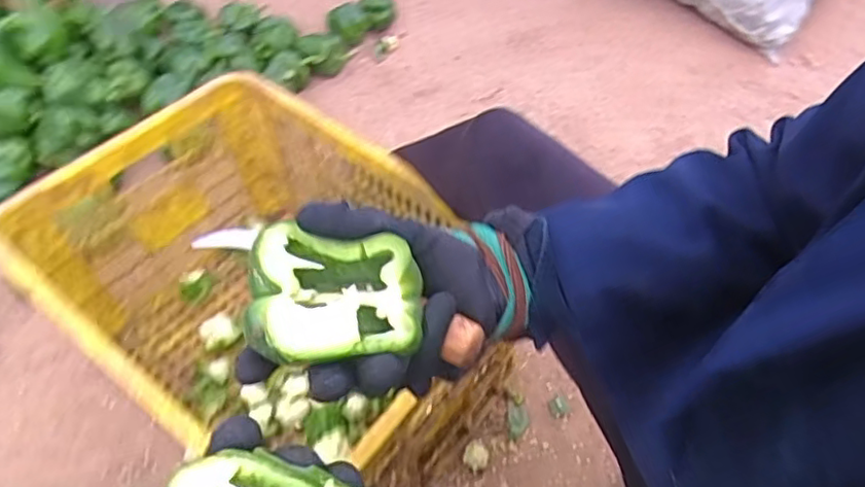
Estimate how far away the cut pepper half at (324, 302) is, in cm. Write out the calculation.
Endpoints: (250, 293), (423, 293)
Real span ~ 9.5 cm
Span in pixels = 423 - 250 = 173 px
Focal length ~ 630 px
Depth = focal length * real span / span in pixels = 630 * 9.5 / 173 = 34.6 cm
